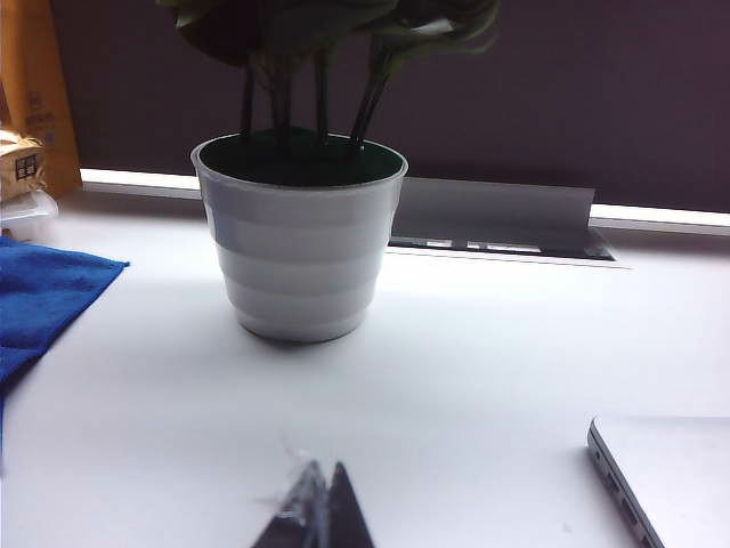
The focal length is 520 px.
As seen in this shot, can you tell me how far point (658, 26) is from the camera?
601 millimetres

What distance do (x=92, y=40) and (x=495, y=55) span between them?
474mm

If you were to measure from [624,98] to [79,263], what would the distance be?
63.0 centimetres

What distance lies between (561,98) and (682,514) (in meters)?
0.51

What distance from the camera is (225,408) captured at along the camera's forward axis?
32.9cm

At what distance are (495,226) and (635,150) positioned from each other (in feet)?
0.68

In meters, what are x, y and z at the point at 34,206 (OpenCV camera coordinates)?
(-0.345, -0.070, 0.528)

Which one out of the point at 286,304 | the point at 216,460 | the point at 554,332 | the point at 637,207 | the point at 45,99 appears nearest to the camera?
the point at 216,460

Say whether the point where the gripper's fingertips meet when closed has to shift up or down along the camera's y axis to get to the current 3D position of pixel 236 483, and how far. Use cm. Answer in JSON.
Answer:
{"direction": "down", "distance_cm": 7.3}

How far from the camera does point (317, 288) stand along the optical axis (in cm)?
37.0

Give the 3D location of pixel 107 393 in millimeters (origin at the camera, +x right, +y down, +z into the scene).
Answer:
(-171, 76, 334)

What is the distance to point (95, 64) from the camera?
24.51 inches

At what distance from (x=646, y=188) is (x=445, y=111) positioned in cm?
28.7

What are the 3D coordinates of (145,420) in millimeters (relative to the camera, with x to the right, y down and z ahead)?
(-139, 88, 315)

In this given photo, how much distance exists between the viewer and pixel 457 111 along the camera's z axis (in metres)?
0.64

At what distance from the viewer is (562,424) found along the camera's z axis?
339 mm

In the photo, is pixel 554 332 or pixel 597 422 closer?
pixel 597 422

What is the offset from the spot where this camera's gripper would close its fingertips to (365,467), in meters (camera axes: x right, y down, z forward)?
(0.004, 0.071, 0.200)

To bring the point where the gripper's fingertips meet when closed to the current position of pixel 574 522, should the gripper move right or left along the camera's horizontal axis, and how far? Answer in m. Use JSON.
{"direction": "right", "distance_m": 0.113}

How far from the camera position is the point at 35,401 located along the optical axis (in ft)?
1.06

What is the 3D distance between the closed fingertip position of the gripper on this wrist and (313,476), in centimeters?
20.6

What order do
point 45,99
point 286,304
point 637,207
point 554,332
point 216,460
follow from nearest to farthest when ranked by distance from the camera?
point 216,460, point 286,304, point 554,332, point 45,99, point 637,207

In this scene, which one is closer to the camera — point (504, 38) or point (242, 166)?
point (242, 166)

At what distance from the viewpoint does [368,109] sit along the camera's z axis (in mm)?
357

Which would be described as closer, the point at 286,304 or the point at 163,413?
the point at 163,413

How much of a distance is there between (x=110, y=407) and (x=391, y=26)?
281 mm

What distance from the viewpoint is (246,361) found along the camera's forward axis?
0.37 m
